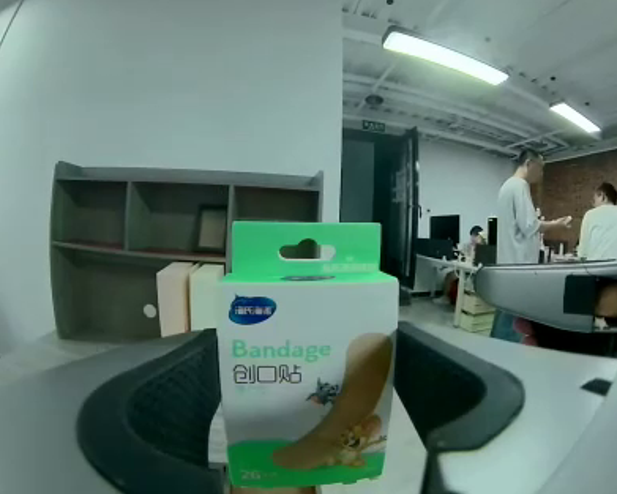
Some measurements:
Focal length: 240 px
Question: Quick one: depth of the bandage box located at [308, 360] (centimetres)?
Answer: 8.4 centimetres

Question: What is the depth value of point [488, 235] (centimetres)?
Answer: 233.2 centimetres

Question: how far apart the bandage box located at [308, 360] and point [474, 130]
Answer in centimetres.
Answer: 476.3 centimetres

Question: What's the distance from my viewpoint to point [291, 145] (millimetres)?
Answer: 753 millimetres

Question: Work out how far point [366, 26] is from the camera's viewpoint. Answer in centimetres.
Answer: 140.1 centimetres

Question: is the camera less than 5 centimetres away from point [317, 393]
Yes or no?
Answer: no

